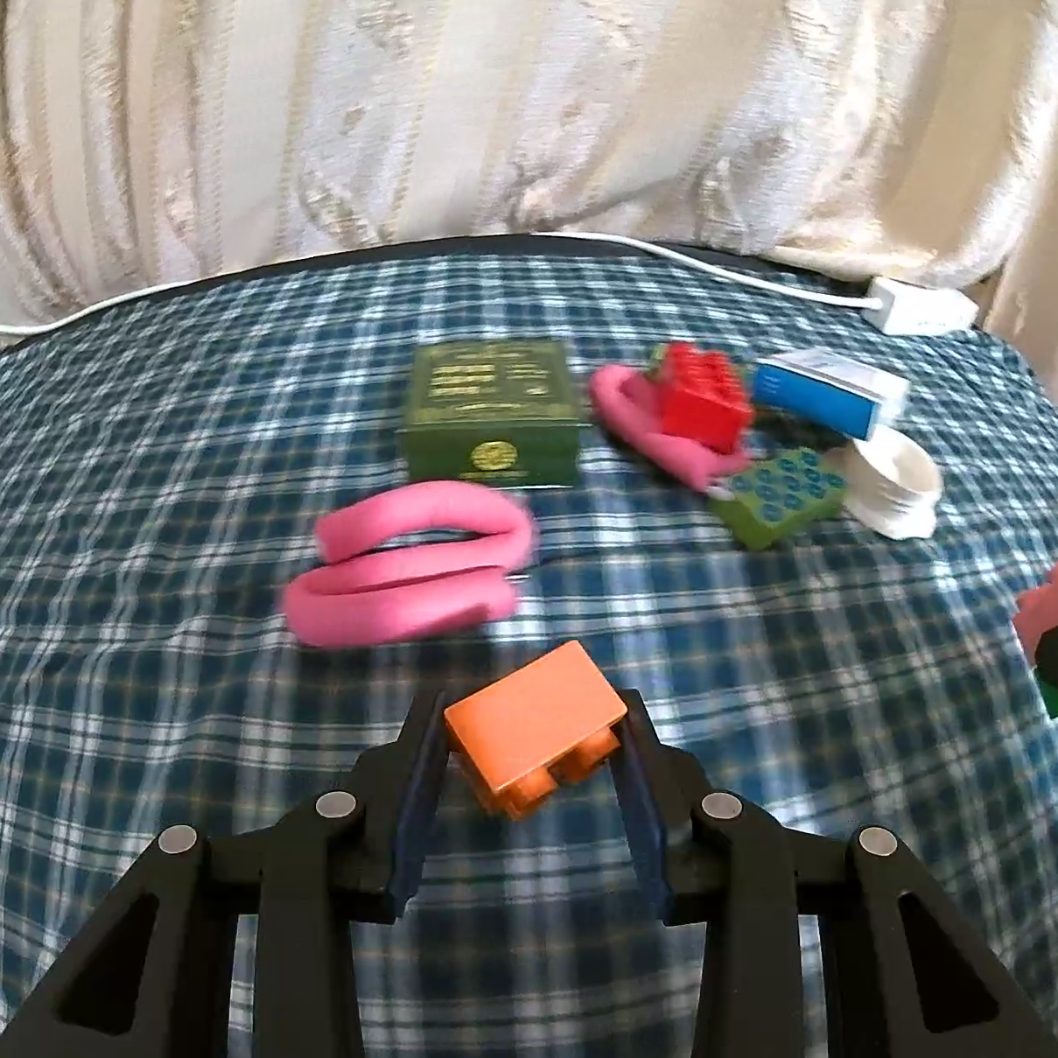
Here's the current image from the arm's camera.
estimated depth of the orange brick at (540, 725) = 9.8 cm
estimated depth of the green block at (783, 492) = 19.4 cm
width of the orange brick at (540, 725) = 3.2 cm
